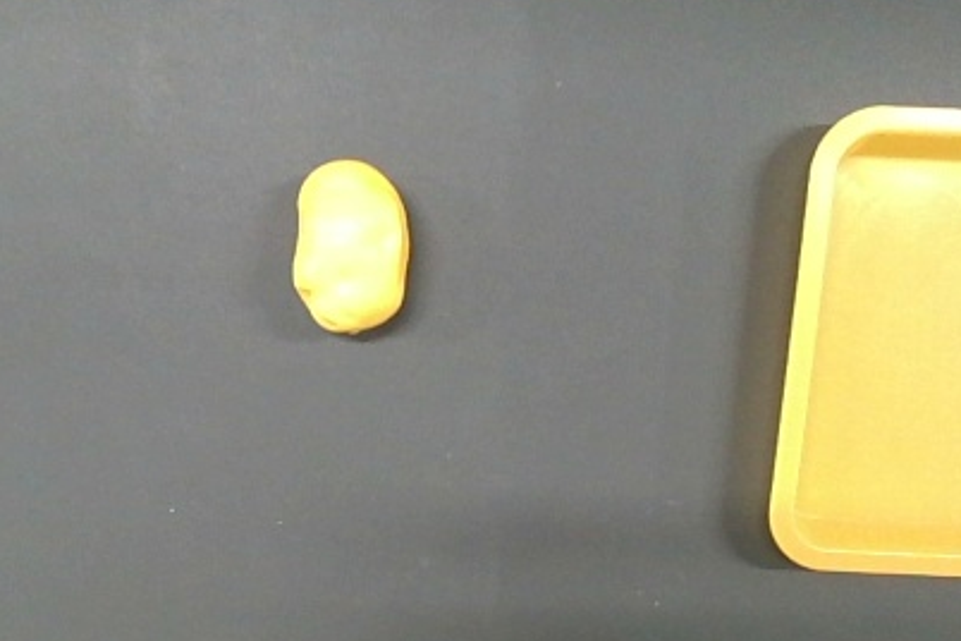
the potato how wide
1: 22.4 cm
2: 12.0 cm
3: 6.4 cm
3
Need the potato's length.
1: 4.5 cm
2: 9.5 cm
2
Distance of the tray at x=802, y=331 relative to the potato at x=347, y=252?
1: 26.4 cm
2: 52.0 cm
1
